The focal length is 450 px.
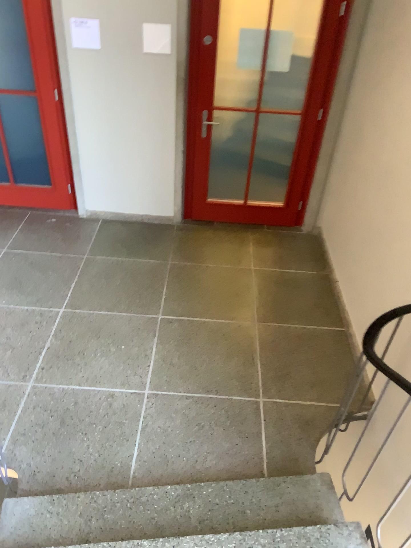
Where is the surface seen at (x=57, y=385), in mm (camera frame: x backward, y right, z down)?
(-2838, -922, 735)

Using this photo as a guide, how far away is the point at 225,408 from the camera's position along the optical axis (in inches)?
109

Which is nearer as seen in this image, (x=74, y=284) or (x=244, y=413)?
(x=244, y=413)

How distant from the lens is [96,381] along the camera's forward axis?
288 cm

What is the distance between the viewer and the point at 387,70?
9.61 ft

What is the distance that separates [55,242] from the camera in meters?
4.05

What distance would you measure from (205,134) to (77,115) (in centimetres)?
110

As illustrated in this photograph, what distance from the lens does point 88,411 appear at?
2709 mm

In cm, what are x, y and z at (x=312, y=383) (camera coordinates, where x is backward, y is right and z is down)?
(-296, 71, 75)

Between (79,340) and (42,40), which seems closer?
(79,340)

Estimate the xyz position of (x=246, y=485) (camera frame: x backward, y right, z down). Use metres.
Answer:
(-2.28, 0.21, 1.10)

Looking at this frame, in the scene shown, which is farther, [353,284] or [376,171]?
[353,284]

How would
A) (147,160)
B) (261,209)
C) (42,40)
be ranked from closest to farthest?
(42,40), (147,160), (261,209)

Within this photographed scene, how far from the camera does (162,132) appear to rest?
12.8ft

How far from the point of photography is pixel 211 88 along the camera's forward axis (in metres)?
3.69

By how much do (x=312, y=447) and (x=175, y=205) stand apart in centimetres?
254

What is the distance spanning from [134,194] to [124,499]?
2.79m

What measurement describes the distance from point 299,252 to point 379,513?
2.16 metres

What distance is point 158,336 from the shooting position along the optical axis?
322 centimetres

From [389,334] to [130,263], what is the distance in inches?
87.6

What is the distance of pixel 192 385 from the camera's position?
9.51ft

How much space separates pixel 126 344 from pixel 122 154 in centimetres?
180

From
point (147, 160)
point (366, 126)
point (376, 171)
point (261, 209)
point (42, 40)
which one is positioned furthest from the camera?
point (261, 209)
